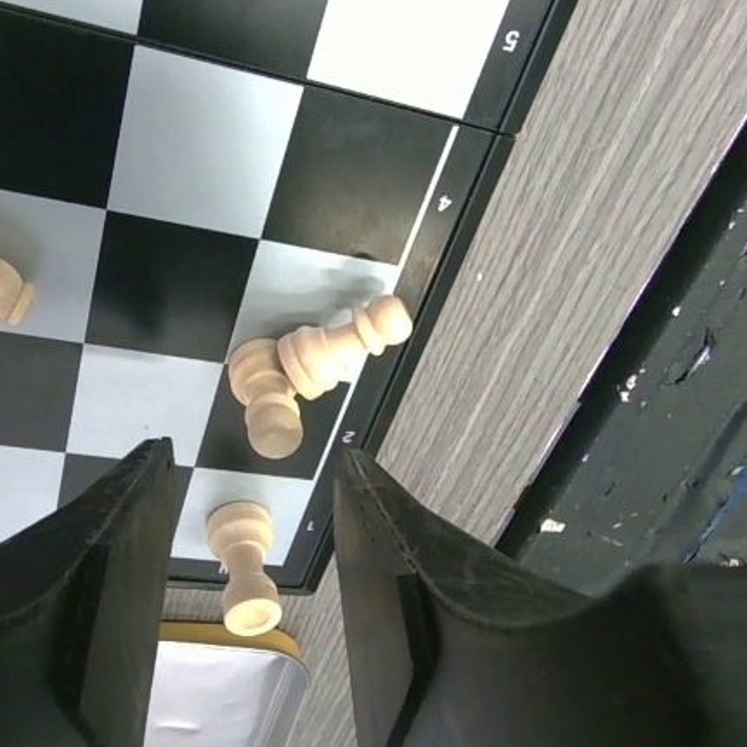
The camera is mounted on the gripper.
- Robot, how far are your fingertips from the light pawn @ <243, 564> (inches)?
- Roughly 1.8 inches
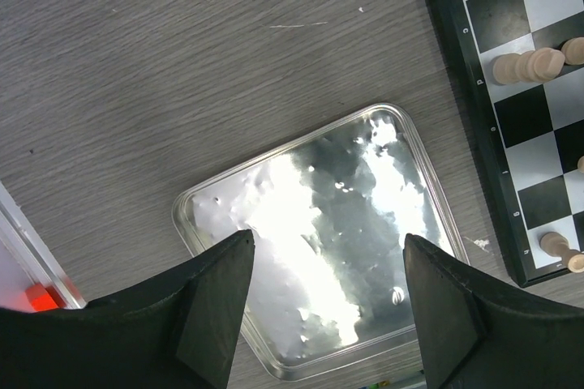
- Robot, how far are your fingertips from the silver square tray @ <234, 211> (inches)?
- Roughly 5.3 inches
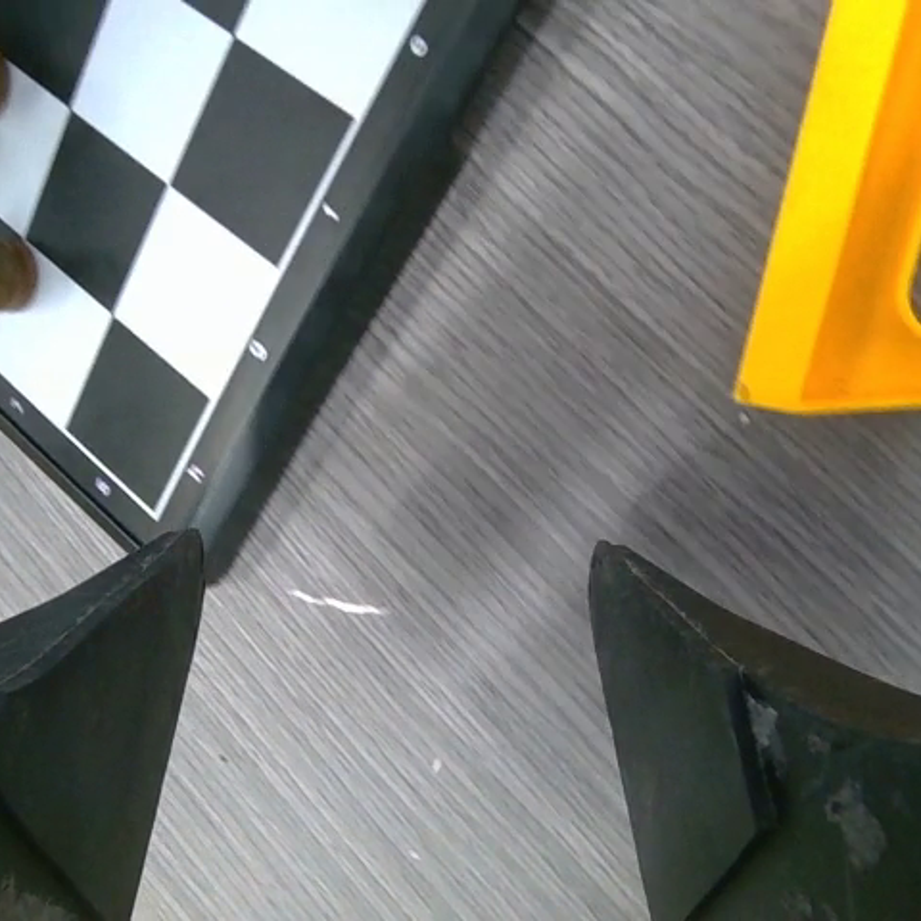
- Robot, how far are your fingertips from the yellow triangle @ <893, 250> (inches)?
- Roughly 3.6 inches
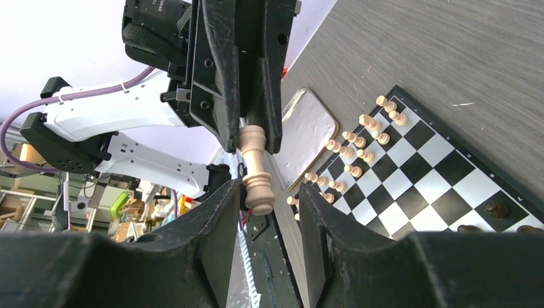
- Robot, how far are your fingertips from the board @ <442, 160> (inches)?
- Roughly 10.8 inches
